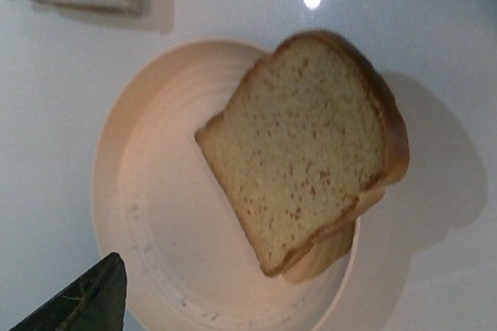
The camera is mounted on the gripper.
(1) Forward distance along the approach axis, fingertips to the bread near (x=303, y=146)?
Solution: 177 millimeters.
(2) What left-right shift would put the TCP in line with the bread near (x=303, y=146)?
Solution: Left 1 millimeter.
